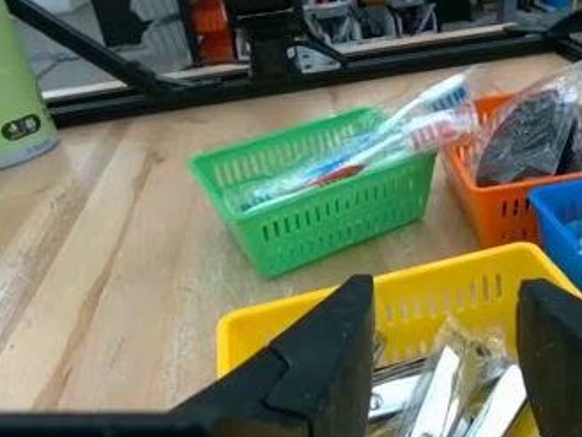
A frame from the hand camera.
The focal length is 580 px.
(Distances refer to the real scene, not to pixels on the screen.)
**What is the distance between the spot at (547, 193) and the spot at (506, 361), measured point to point?**
approx. 104 mm

**Distance of the spot at (482, 183) from camera < 700 mm?**
yes

**What's the z-distance of the spot at (218, 69) from the camera?**
approx. 783 mm

**Order the spot at (506, 361) and the spot at (361, 92) by distance to the camera: which is closest?**
the spot at (506, 361)

**Checking: how far is the spot at (358, 416) from my camera right now?**
approx. 85 mm

